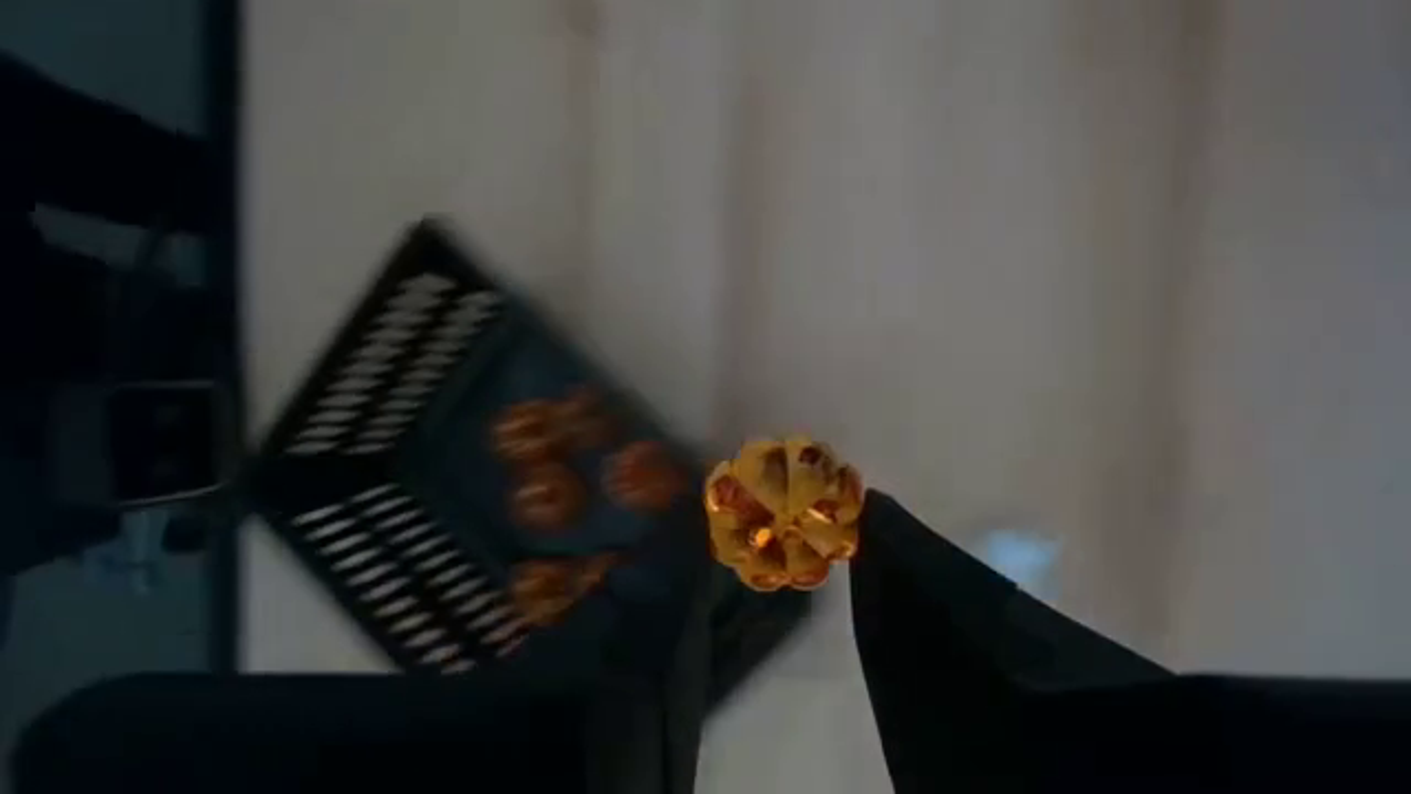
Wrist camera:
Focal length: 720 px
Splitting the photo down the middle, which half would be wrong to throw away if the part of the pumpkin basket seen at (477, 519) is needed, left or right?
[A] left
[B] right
A
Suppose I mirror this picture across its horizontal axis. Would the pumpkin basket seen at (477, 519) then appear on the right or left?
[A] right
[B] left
B
